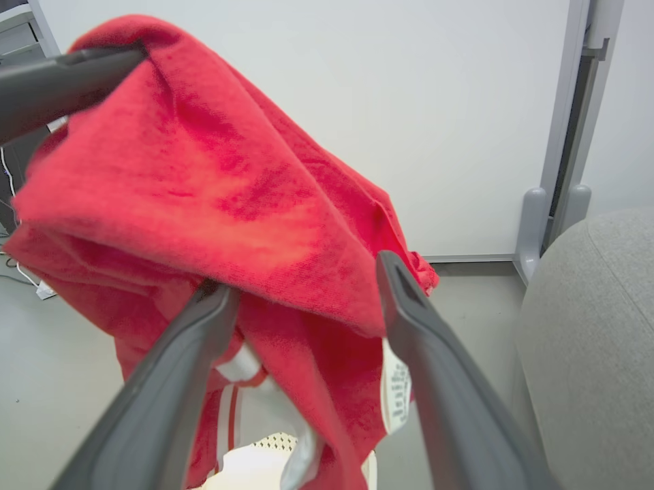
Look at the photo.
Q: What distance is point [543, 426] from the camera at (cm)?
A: approx. 40.0 cm
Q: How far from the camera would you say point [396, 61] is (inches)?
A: approx. 23.2 in
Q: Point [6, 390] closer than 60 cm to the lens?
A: no
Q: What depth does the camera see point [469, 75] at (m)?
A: approx. 0.586 m
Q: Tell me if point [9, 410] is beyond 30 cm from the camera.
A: yes
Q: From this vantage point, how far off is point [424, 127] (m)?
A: approx. 0.646 m
